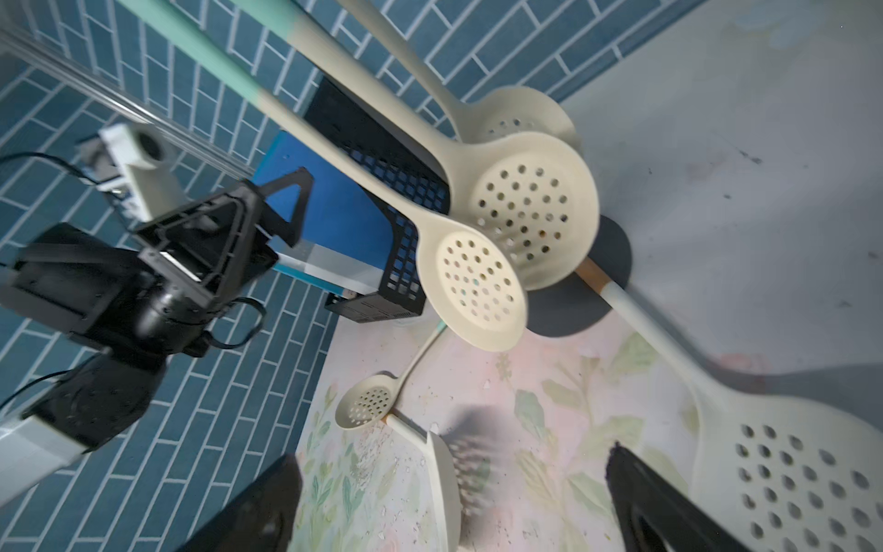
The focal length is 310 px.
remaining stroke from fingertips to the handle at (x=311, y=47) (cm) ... 13
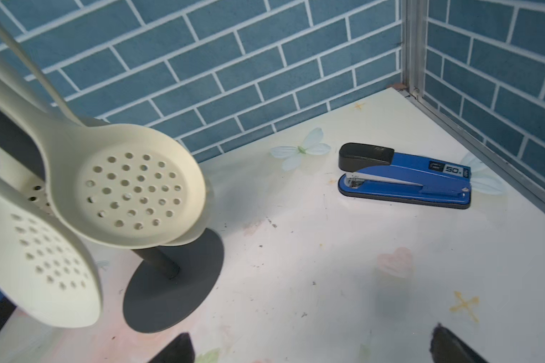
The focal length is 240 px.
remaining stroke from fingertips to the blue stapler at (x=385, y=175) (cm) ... 22
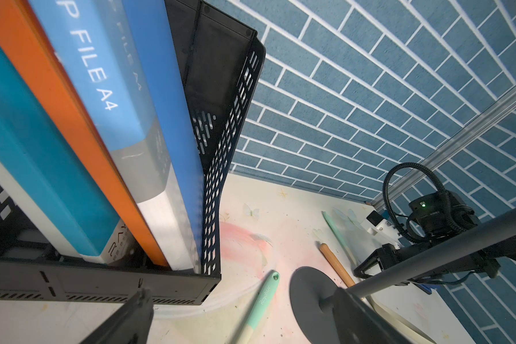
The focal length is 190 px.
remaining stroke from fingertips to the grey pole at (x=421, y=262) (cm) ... 10
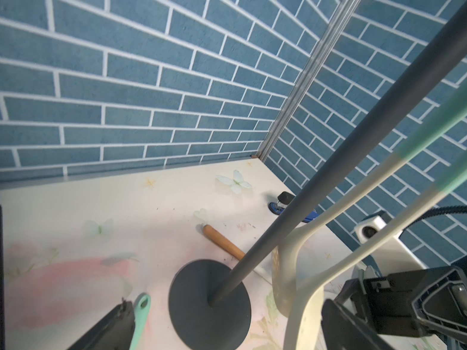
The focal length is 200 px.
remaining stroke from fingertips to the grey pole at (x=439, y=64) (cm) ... 6
